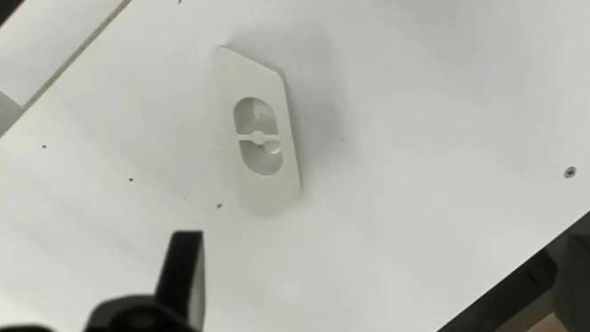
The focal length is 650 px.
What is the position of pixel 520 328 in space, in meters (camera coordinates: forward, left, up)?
(0.622, -0.214, -0.156)

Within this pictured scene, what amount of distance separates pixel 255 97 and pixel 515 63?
0.463ft

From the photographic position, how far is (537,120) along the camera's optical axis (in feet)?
1.238

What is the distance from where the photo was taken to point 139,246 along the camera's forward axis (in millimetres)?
344

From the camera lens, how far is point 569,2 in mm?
348

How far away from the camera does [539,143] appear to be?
15.17 inches

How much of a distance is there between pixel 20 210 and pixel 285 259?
0.478 feet

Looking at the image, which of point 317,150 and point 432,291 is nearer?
point 317,150

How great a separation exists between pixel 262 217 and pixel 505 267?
0.566ft

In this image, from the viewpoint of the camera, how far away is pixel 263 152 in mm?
337

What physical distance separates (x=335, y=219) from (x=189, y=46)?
0.129 meters

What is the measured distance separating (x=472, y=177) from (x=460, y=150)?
0.070 feet

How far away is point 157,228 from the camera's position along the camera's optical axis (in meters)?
0.342

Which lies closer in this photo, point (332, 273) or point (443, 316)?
point (332, 273)

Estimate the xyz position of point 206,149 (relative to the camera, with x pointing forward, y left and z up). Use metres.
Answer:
(0.330, 0.045, 0.008)

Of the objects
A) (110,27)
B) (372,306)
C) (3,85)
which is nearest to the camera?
(110,27)

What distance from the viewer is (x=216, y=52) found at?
0.308m

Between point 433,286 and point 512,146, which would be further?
point 433,286

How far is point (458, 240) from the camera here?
403 mm

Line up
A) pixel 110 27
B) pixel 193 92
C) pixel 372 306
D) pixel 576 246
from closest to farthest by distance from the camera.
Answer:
pixel 576 246, pixel 110 27, pixel 193 92, pixel 372 306

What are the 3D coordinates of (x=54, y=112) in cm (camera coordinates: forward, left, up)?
(30.1, 11.2, 2.5)

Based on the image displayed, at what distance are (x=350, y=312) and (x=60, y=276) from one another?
6.92 inches

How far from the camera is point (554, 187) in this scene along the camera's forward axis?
1.328 feet
